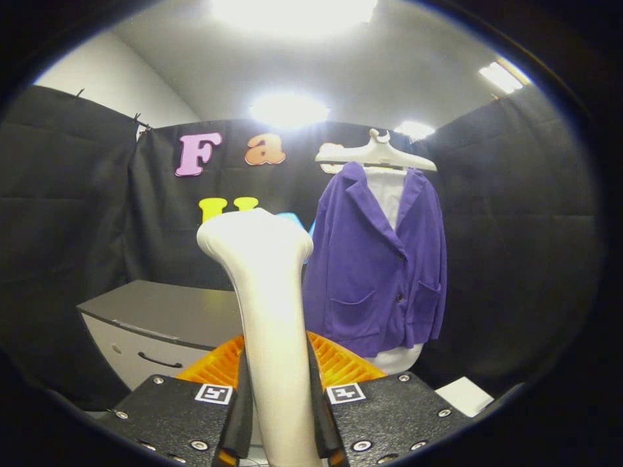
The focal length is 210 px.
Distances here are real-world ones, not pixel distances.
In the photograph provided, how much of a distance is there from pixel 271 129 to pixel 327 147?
361mm

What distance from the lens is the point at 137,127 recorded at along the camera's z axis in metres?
0.82

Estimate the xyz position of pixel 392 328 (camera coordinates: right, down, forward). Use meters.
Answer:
(0.228, 0.287, 0.498)

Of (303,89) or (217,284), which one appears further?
(303,89)

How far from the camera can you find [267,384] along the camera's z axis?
8.1 cm

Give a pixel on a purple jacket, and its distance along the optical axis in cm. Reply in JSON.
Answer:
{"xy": [378, 259], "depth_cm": 53.1}

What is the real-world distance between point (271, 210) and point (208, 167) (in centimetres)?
45.6

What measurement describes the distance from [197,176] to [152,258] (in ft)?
1.85

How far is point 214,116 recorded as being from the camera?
271.3 cm

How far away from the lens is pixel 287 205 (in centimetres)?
112.3

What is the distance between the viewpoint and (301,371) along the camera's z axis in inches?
3.60

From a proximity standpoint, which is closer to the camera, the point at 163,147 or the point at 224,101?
the point at 163,147

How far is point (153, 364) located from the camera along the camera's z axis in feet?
0.88

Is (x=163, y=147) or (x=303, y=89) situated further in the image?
(x=303, y=89)

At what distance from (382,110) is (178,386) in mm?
3718

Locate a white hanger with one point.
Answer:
(376,153)

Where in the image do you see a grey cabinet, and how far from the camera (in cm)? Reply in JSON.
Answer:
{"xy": [162, 318], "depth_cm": 35.5}

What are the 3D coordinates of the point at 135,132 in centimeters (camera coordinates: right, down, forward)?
(-101.1, -72.8, 81.2)

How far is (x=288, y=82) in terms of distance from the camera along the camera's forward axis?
2.08 meters

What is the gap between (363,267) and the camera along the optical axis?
1.734 ft

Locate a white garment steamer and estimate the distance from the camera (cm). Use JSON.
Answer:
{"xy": [270, 311], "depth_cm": 11.6}
